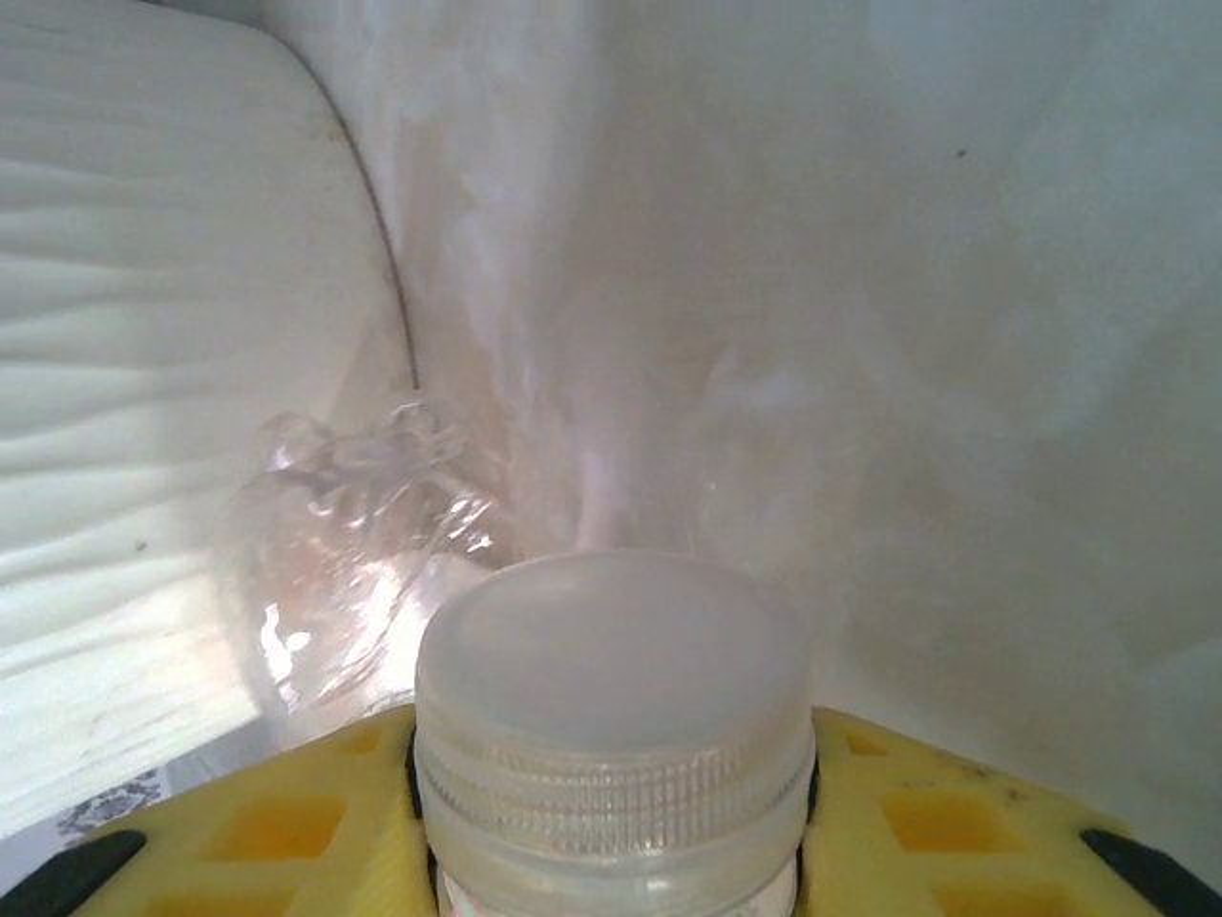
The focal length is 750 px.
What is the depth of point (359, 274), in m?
0.181
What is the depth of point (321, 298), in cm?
17.4
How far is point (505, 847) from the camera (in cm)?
6.9
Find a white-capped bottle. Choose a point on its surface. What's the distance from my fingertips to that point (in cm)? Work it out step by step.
Where the fingertips would meet: at (616, 750), depth ≈ 9.3 cm
White-capped bottle: at (611, 717), depth ≈ 6.9 cm
Ahead = object depth - fingertip depth = 6.9 - 9.3 = -2.4 cm
Right of the fingertips ≈ -0.1 cm
Down from the fingertips ≈ -1.2 cm
Total distance = sqrt(ahead^2 + right^2 + down^2) = sqrt((-2.4)^2 + (-0.1)^2 + (-1.2)^2) = 2.7 cm
